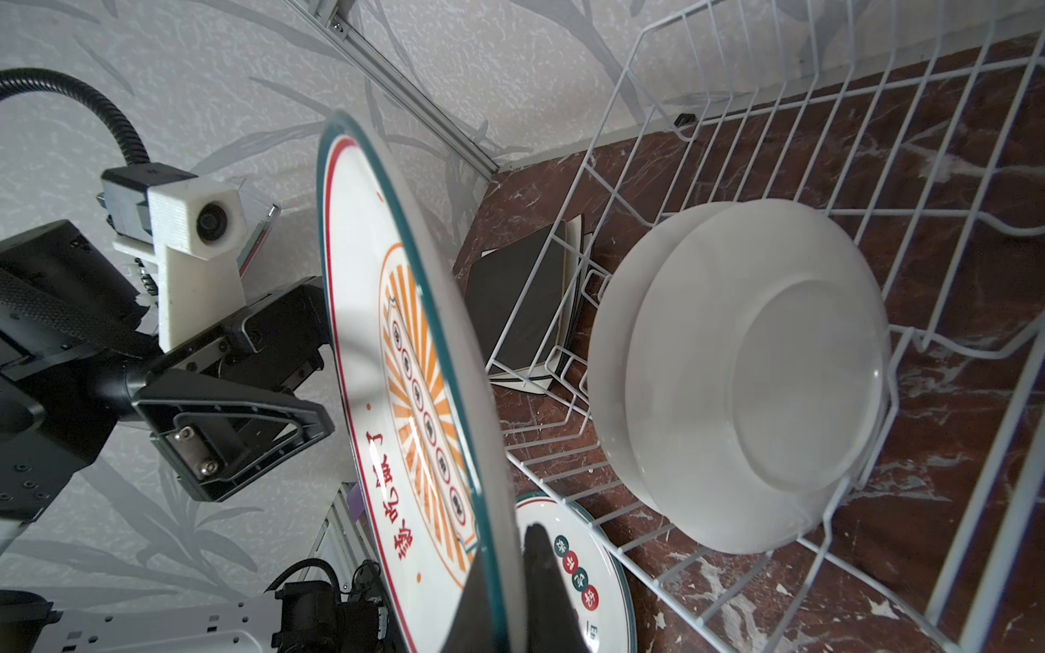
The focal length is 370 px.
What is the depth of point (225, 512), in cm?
67.3
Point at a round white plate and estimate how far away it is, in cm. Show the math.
Location: (760, 352)
Edge pixels: (732, 552), (779, 200)
Size in pixels = sqrt((779 - 732)**2 + (552 - 200)**2) = 355 px
Real size ~ 18.6 cm
Depth = focal length * real size / size in pixels = 370 * 18.6 / 355 = 19.4 cm
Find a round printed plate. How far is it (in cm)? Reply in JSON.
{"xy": [419, 423], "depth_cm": 15.5}
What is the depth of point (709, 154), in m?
0.427
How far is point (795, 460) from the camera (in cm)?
20.0
